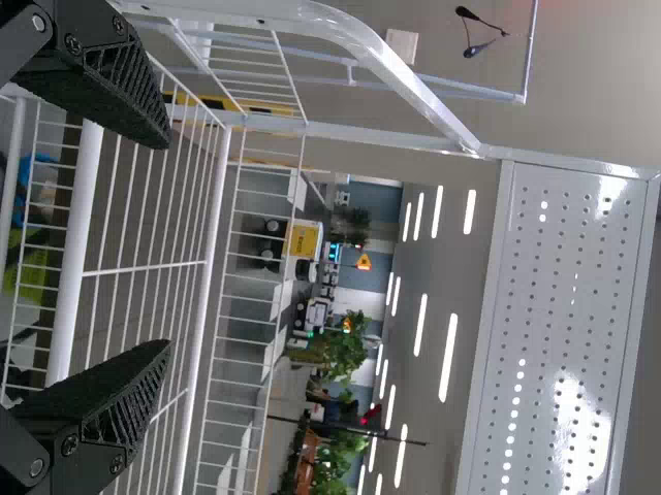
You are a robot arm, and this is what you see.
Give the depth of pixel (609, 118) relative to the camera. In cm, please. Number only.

143.7

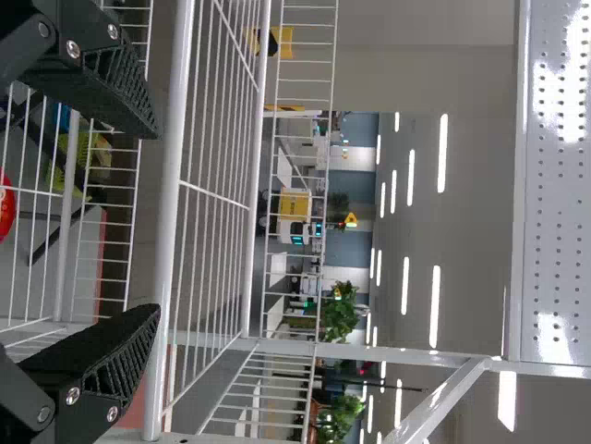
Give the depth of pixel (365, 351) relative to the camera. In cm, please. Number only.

47.7

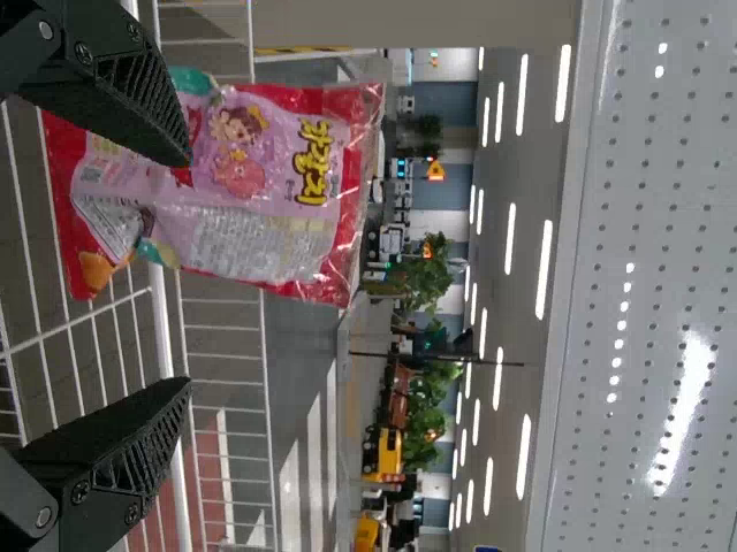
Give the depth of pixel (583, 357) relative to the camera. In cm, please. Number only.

37.4

